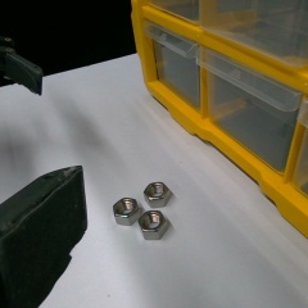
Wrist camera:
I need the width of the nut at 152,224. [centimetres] 2.4cm
